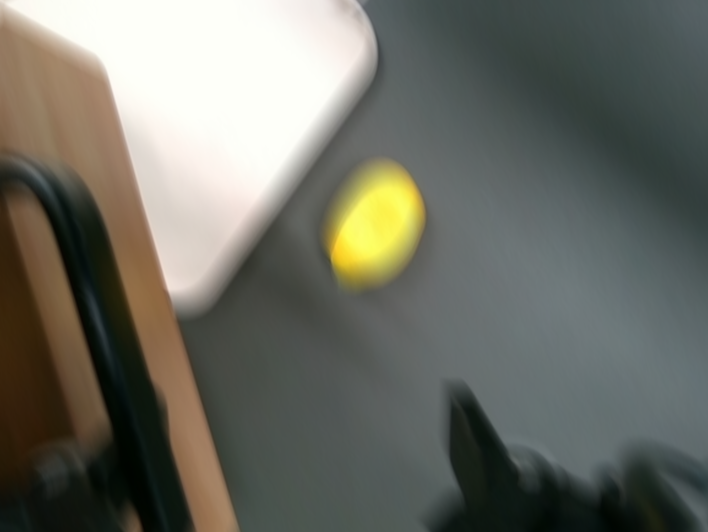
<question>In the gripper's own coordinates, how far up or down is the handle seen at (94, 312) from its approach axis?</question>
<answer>0.042 m up</answer>
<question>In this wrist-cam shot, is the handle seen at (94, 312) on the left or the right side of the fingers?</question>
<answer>left</answer>
